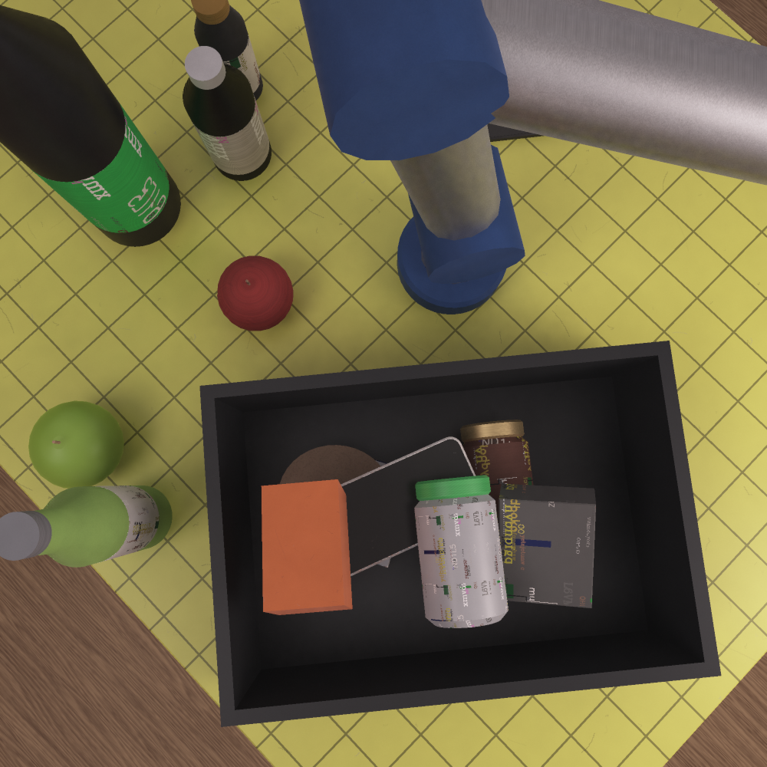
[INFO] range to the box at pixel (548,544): 56.0 cm
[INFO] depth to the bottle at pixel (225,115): 60.3 cm
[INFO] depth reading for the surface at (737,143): 33.9 cm
